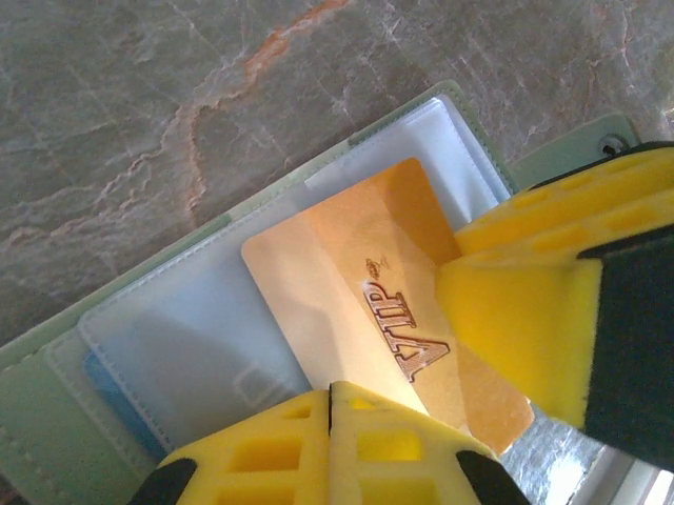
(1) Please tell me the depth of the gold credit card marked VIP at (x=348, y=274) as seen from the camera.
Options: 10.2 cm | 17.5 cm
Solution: 10.2 cm
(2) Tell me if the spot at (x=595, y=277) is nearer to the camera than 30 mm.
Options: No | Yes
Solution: No
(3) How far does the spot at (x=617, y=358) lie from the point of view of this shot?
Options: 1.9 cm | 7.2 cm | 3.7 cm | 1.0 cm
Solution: 7.2 cm
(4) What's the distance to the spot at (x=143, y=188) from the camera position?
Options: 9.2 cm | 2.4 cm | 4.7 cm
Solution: 9.2 cm
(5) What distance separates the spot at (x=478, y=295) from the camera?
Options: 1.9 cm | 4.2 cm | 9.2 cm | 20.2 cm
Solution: 9.2 cm
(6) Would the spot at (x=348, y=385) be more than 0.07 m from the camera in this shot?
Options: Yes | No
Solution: Yes
